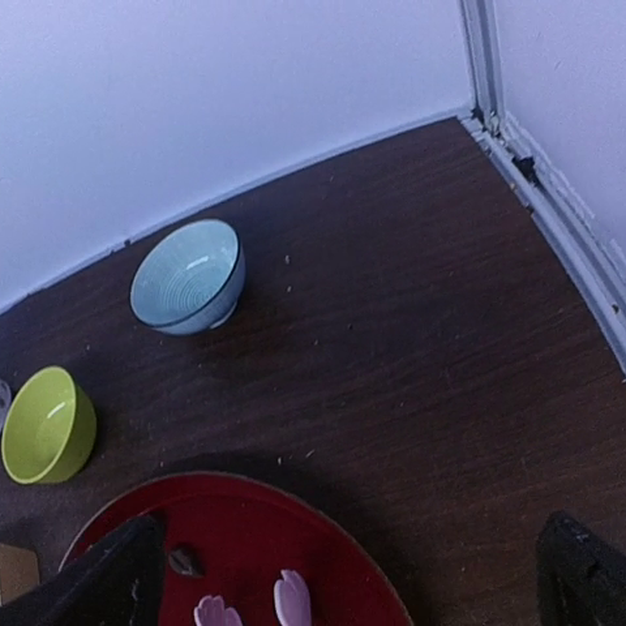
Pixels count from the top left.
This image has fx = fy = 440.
what's the side-to-side gap from the fingers to the blue bowl located at (x=188, y=281)
14.5 centimetres left.
Relative to my fingertips, how far to the side is the red plate located at (x=249, y=531)?
6.5 centimetres left.
Depth reading at the red plate located at (x=249, y=531)?
27.4 centimetres.
Depth of the blue bowl located at (x=188, y=281) from the viewer?
39.3 centimetres.
